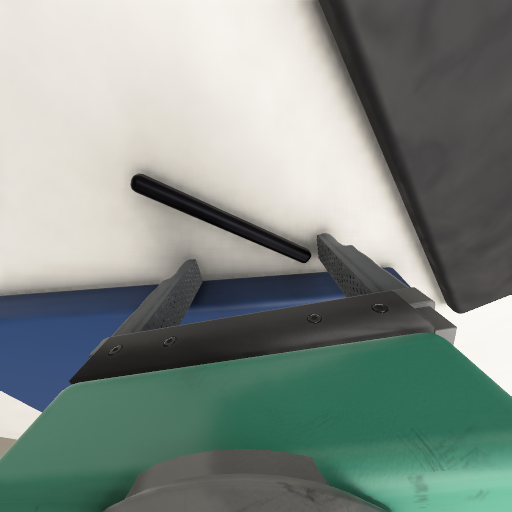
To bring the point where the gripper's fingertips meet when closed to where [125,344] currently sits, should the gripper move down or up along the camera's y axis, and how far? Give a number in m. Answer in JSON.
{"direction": "down", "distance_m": 0.030}

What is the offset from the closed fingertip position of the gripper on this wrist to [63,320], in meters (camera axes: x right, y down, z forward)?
(-0.167, 0.053, -0.012)

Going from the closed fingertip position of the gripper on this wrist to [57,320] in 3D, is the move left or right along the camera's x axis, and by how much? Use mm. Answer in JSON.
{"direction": "left", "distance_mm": 172}

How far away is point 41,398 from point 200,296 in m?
0.281

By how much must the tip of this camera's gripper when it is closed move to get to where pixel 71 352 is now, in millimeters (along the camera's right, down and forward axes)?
(-185, 94, 15)

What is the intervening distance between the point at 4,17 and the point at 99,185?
82mm

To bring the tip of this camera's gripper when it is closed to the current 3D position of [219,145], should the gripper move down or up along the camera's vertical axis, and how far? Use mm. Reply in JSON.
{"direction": "up", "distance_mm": 76}

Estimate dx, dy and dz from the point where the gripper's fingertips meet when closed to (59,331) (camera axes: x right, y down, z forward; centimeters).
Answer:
(-17.8, 6.5, -0.5)

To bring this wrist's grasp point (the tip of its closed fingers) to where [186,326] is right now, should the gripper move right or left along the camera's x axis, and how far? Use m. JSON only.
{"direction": "left", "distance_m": 0.027}

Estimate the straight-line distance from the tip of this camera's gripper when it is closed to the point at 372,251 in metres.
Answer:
0.109

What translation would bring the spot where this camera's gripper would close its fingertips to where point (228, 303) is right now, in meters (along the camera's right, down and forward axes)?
(-0.025, 0.038, -0.013)

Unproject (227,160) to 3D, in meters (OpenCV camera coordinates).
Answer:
(-0.020, -0.066, 0.139)

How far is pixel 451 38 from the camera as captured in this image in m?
0.094

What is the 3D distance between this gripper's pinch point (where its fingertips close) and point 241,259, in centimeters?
1.5

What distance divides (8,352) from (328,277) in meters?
0.319

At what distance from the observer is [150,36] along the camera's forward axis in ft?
0.341

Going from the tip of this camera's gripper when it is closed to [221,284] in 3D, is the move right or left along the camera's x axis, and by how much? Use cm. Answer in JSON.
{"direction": "left", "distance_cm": 3.4}

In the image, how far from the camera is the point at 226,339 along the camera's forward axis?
2.59 inches

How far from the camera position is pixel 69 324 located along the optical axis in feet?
0.577

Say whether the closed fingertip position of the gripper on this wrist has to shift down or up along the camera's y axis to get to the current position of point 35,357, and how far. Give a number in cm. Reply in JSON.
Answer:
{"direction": "down", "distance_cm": 10.0}
